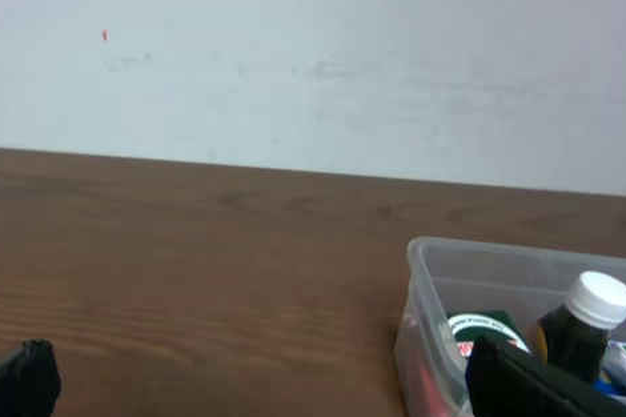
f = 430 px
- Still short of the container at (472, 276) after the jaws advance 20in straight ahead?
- nope
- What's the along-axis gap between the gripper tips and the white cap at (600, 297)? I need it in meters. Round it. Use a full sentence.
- In the pointing direction, the distance still to close between the jaws and the white cap at (600, 297) is 0.13m.
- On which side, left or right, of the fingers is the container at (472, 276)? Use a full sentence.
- With respect to the fingers, the container at (472, 276) is located on the right.
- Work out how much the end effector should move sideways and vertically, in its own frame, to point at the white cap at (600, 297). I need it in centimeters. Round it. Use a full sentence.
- To line the gripper up with the white cap at (600, 297) in its own frame, it should move 20cm right and 8cm down.
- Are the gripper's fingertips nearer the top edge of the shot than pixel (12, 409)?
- Yep.
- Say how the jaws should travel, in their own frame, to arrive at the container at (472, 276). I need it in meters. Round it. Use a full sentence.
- Using the gripper's own axes, the move from the fingertips to the container at (472, 276) is 0.17m right, 0.12m down and 0.20m forward.
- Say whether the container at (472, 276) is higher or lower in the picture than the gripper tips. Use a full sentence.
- The container at (472, 276) is higher in the picture.
